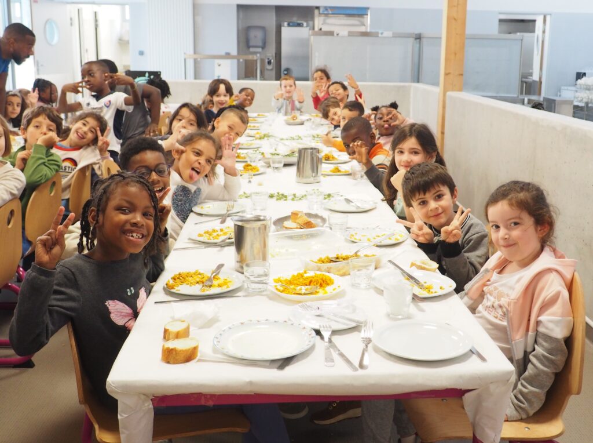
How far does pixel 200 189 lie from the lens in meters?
2.85

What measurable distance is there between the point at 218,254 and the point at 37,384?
1.11 m

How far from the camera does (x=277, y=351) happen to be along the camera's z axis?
1380 millimetres

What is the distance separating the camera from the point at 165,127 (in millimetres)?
6461

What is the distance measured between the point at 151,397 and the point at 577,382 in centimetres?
100

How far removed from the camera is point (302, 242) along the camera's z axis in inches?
87.4

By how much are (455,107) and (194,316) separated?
14.6 ft

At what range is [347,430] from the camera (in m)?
2.27

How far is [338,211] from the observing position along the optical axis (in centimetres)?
269

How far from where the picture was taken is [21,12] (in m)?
11.6

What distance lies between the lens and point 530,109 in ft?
13.1

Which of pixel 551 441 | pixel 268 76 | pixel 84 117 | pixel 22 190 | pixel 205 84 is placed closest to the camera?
pixel 551 441

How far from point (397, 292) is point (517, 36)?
7674 millimetres

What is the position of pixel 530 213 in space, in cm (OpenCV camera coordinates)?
(66, -2, 177)

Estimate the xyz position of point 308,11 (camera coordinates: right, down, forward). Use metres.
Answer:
(0.22, -3.67, 11.09)

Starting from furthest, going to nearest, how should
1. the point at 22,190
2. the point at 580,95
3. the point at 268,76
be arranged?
the point at 268,76 → the point at 580,95 → the point at 22,190

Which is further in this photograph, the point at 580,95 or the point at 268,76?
the point at 268,76

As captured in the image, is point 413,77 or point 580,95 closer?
point 580,95

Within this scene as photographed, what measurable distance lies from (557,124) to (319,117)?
3.51m

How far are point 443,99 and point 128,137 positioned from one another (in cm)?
286

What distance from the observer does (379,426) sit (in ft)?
5.58

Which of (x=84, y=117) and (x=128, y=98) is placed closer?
(x=84, y=117)

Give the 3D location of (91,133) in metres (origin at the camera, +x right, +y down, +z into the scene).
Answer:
(-1.20, -0.52, 3.70)
